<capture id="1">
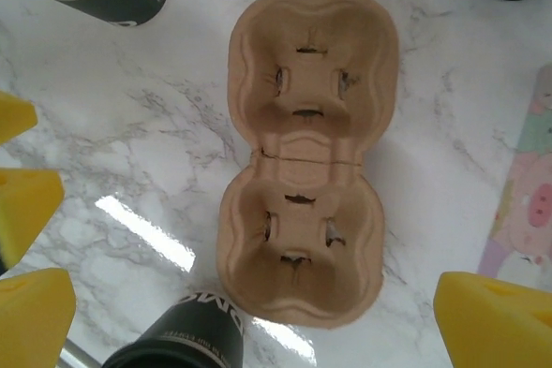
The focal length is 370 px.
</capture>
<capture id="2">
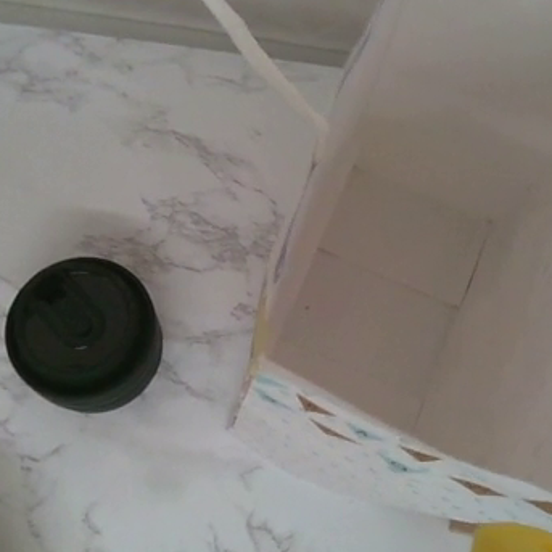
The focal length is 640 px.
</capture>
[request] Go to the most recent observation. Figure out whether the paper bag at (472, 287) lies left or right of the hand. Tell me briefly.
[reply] Easy: right.
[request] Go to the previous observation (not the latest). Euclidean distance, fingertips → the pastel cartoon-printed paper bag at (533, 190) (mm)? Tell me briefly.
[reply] Something like 274 mm.
